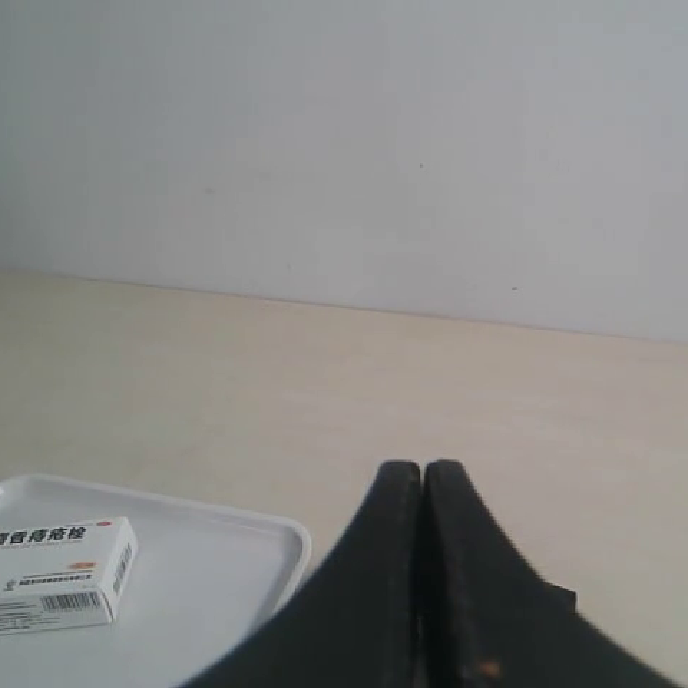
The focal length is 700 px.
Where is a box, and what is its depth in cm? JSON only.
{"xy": [48, 575], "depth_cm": 41.5}
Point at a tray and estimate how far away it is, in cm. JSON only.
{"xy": [234, 553], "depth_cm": 47.1}
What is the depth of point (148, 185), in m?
0.73
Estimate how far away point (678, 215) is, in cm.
61.0
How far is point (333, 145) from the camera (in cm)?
65.6
